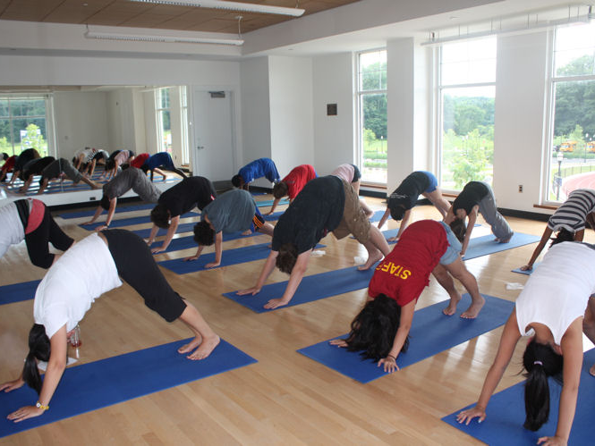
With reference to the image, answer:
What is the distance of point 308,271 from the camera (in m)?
5.07

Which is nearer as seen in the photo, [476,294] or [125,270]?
[125,270]

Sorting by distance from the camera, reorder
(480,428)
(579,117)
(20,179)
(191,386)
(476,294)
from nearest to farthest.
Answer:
1. (480,428)
2. (191,386)
3. (476,294)
4. (579,117)
5. (20,179)

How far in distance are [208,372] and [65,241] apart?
2059 millimetres

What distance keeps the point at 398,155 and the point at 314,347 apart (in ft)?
18.7

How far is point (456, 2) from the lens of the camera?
5.94 m

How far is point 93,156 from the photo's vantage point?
882 centimetres

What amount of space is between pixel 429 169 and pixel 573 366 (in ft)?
22.3

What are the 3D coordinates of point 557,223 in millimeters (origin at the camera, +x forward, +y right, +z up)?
(4462, 2145, -7)

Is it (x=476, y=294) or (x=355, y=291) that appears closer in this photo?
(x=476, y=294)

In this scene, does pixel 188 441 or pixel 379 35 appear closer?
pixel 188 441

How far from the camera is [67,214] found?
8456mm

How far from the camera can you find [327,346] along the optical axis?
11.1ft

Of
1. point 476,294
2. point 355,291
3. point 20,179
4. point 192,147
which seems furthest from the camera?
point 192,147

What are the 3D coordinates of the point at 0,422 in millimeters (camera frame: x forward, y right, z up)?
(2566, -1416, -951)

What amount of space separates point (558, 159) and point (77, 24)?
22.9 feet

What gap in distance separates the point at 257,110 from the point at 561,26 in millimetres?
5569

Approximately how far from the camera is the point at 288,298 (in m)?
3.87

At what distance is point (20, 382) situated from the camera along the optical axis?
2.83 m

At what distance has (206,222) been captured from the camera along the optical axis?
14.7ft

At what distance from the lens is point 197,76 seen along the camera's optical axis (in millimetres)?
10013

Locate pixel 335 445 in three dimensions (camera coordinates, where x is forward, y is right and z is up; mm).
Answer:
(2349, 167, -968)

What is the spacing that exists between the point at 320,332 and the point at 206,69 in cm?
766
